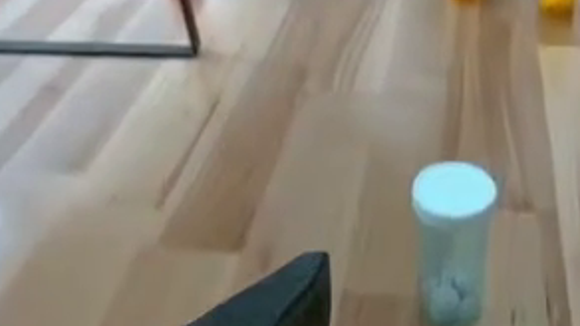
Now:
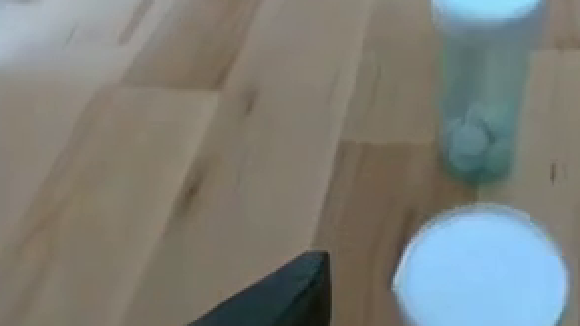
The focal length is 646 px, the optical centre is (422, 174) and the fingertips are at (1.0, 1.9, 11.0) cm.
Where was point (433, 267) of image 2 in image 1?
out of view
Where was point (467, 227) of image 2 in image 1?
out of view
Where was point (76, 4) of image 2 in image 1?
[116, 174]
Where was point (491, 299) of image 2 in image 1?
out of view
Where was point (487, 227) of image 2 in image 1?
out of view
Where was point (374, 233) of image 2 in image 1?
out of view
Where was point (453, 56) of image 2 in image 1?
[430, 236]
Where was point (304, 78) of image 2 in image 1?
[309, 237]
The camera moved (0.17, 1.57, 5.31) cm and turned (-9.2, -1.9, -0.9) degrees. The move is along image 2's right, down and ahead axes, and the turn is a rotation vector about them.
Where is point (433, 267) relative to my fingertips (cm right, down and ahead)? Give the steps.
In image 1: out of view, so can't triangulate
Depth ~ 10.3 cm
Right of the camera = (x - centre x) * depth / focal length = (433 - 422) * 10.3 / 646 = 0.2 cm
Down from the camera = (y - centre y) * depth / focal length = (267 - 174) * 10.3 / 646 = 1.5 cm
From the fingertips = (right, down, depth) - fingertips = (0.2, 1.5, 10.3) - (1.0, 1.9, 11.0) = (-0.8, -0.4, -0.7) cm
Between the fingers? yes
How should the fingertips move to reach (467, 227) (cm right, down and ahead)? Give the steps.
In image 1: out of view, so can't triangulate
Depth ~ 10.6 cm
Right of the camera = (x - centre x) * depth / focal length = (467 - 422) * 10.6 / 646 = 0.7 cm
Down from the camera = (y - centre y) * depth / focal length = (227 - 174) * 10.6 / 646 = 0.9 cm
From the fingertips = (right, down, depth) - fingertips = (0.7, 0.9, 10.6) - (1.0, 1.9, 11.0) = (-0.3, -1.0, -0.4) cm
Between the fingers? maybe
